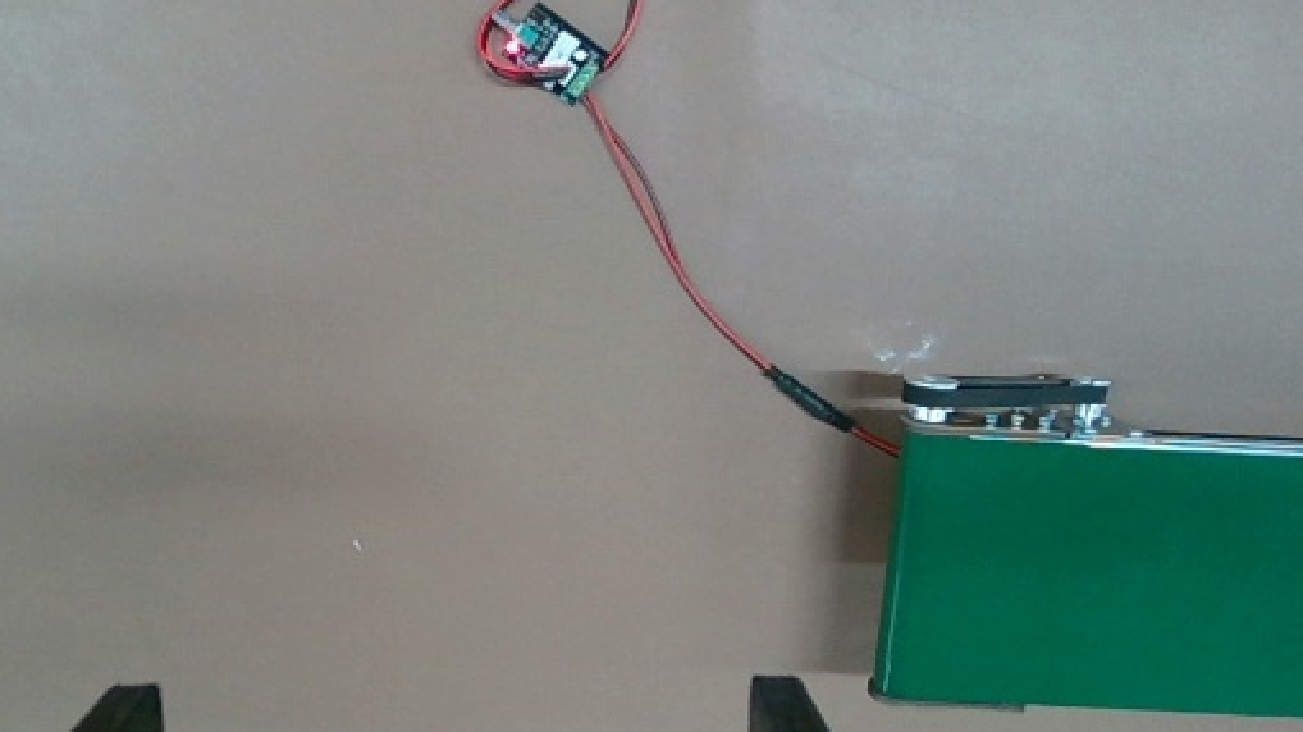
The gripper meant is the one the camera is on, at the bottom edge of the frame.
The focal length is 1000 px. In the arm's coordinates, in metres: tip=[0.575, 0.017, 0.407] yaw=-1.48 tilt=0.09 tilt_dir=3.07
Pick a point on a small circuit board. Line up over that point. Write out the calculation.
Small circuit board: at (549, 42)
Going straight down, the gripper lands at: (516, 312)
Error right in the image: about 0.022 m
Error up in the image: about 0.150 m
Image right, in the arm's axes = (cos(yaw), sin(yaw)) = (cos(-1.48), sin(-1.48)) = (0.091, -0.996)
Image up, in the arm's axes = (-sin(yaw), cos(yaw)) = (0.996, 0.091)
Move = error right * image right + error up * image up = 0.022 * (0.091, -0.996) + 0.150 * (0.996, 0.091) = (0.151, -0.008) m
Target = tip + move = (0.575, 0.017) + (0.151, -0.008) = (0.726, 0.009) m
Distance to move = sqrt(0.151^2 + (-0.008)^2) = 0.151 m
Lined up to begin with (within 0.02 m)? 0.151 >= 0.02, so no
